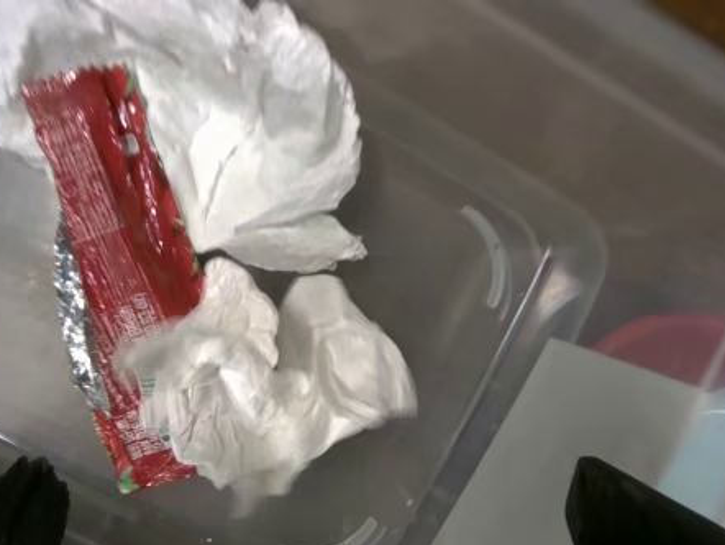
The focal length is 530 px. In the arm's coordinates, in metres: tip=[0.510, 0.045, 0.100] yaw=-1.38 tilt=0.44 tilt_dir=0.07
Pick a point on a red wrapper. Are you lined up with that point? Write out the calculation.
Red wrapper: at (132, 248)
Going straight down, the gripper lands at: (301, 402)
Gap right in the image ≈ -0.053 m
Gap up in the image ≈ 0.047 m
Image right, in the arm's axes = (cos(yaw), sin(yaw)) = (cos(-1.38), sin(-1.38)) = (0.190, -0.982)
Image up, in the arm's axes = (-sin(yaw), cos(yaw)) = (0.982, 0.190)
Move = gap right × image right + gap up × image up = -0.053 × (0.190, -0.982) + 0.047 × (0.982, 0.190) = (0.036, 0.061) m
New position = tip + move = (0.510, 0.045) + (0.036, 0.061) = (0.546, 0.106) m
Distance to move = √(0.036² + 0.061²) = 0.071 m
Lined up (within 0.02 m)? 0.071 ≥ 0.02, so no
